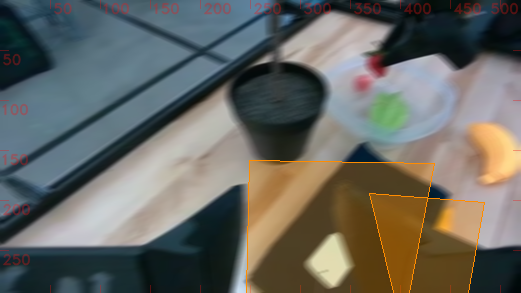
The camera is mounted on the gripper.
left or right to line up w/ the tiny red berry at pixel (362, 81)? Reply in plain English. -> Confirmed: right.
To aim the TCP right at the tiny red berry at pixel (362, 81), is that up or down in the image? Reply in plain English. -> Shift up, then it points at the tiny red berry at pixel (362, 81).
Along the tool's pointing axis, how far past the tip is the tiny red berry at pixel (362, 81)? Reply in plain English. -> Estimated 35.5 centimeters.
